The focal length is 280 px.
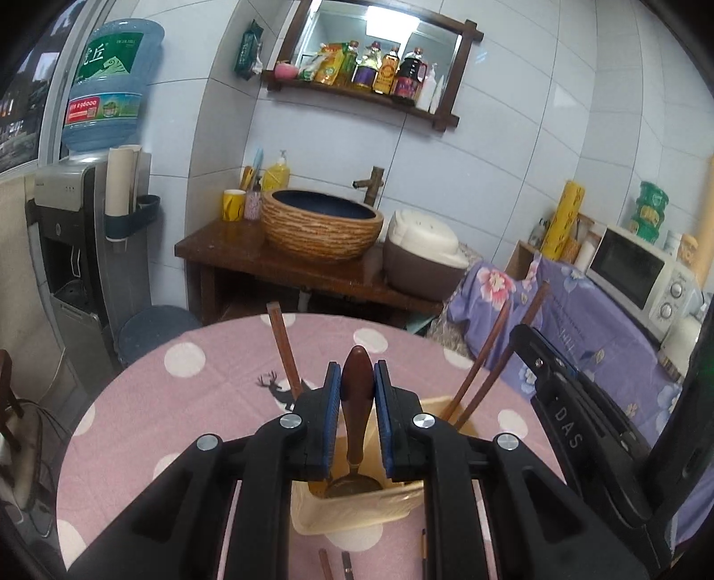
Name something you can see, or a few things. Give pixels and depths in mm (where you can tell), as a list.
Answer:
- spoon (355, 402): 116 mm
- utensil basket (357, 509): 152 mm
- single chopstick (282, 348)
- woven-look basin (321, 228): 666 mm
- pink polka-dot cloth (178, 402): 285 mm

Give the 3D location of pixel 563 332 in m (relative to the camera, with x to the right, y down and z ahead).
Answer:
(0.708, 0.113, 0.744)

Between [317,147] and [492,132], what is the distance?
2.373 ft

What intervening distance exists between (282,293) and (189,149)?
0.62 meters

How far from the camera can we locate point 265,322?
480 millimetres

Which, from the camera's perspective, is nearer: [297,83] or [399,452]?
[399,452]

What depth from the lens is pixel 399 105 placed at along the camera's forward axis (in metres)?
0.78

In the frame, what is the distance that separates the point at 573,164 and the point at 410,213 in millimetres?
995

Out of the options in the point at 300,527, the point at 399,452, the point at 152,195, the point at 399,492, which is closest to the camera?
the point at 399,452

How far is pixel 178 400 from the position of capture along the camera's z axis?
286 mm

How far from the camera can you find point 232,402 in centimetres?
31.8

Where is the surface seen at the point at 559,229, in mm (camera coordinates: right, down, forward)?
(827, -286, 873)

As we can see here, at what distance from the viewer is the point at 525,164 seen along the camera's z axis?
937 millimetres

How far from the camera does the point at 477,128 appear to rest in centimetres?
87.7

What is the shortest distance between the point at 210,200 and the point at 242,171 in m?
0.25

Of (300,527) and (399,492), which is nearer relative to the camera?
(399,492)

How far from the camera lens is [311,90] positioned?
80.9 cm

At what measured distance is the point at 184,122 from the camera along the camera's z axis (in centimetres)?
51.9
